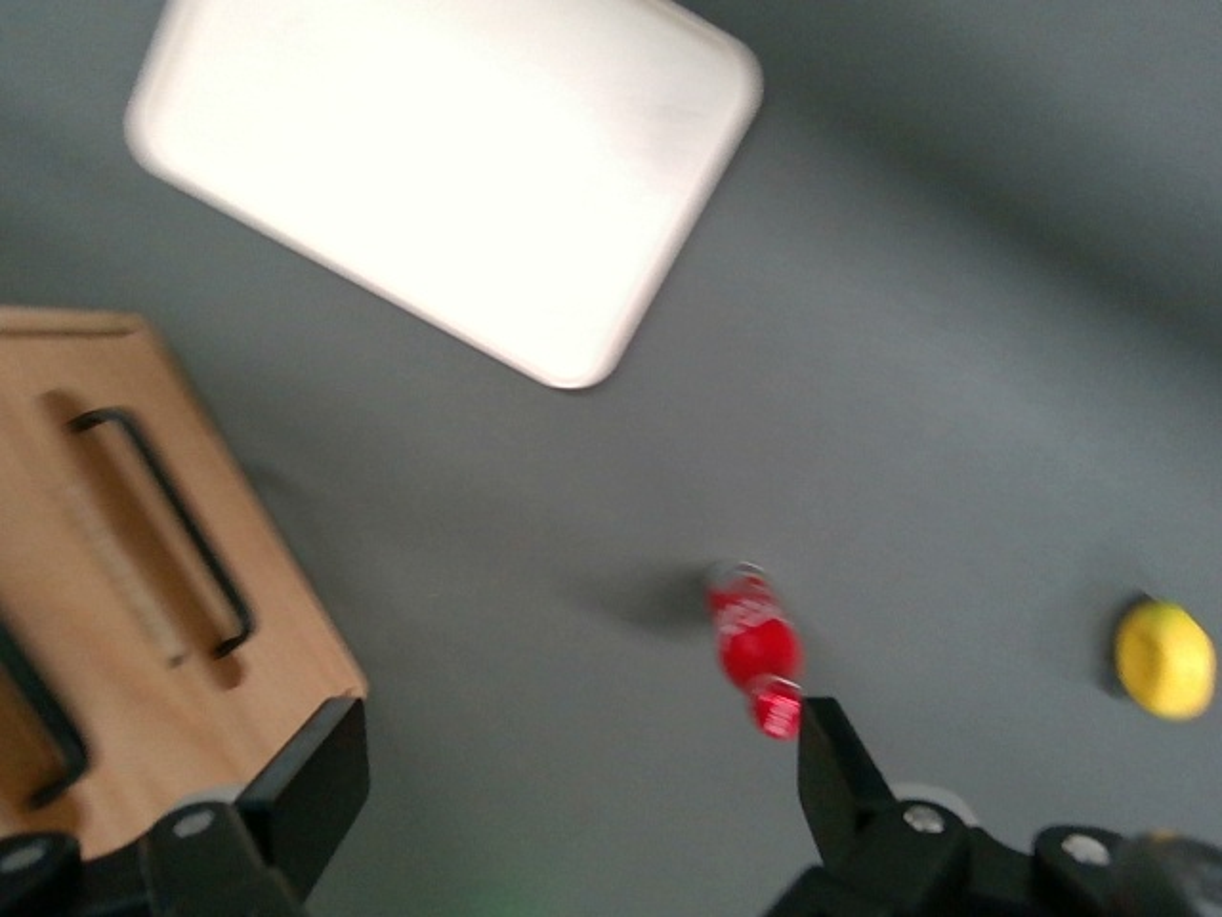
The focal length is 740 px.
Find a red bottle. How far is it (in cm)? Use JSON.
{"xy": [757, 640], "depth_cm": 45.8}
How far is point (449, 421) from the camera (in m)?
0.566
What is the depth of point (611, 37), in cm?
51.1
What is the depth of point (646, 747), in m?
0.615
